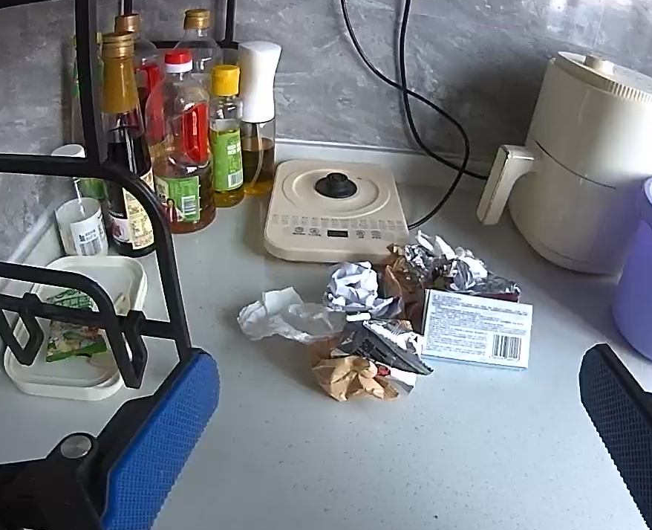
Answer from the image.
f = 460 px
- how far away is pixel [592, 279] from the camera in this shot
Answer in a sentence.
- It's roughly 53.1 cm from the lens.
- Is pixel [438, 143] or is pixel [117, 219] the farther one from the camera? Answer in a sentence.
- Pixel [438, 143], it's more distant.
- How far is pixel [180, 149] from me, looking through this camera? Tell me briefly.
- Maybe 50.0 cm.
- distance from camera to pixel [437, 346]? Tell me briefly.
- Estimated at 40.8 cm.
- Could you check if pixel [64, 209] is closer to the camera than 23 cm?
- No.
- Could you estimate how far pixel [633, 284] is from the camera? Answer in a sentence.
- It's roughly 41.8 cm from the lens.
